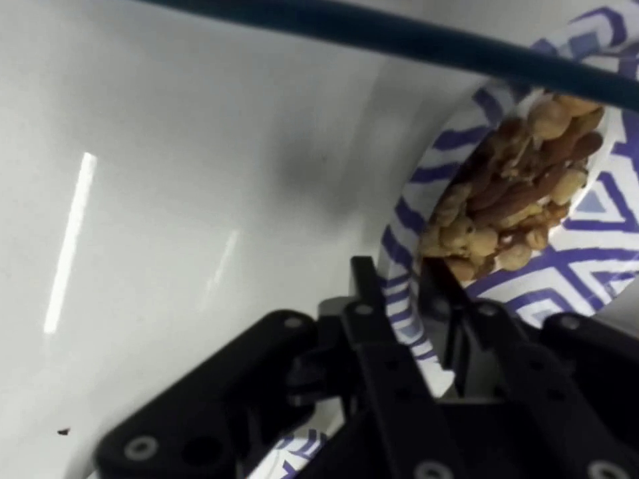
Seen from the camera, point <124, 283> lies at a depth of 6.4 in.
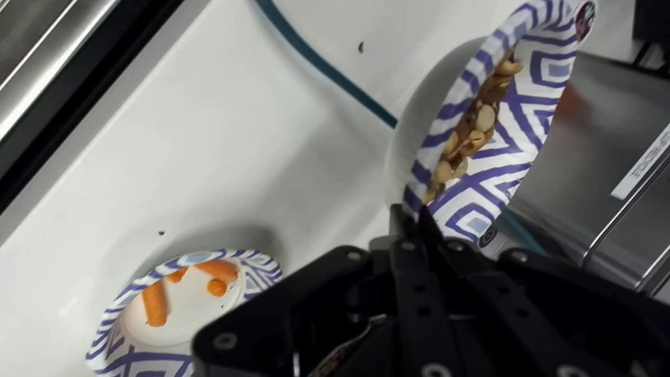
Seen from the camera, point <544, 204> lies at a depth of 17.7 in.
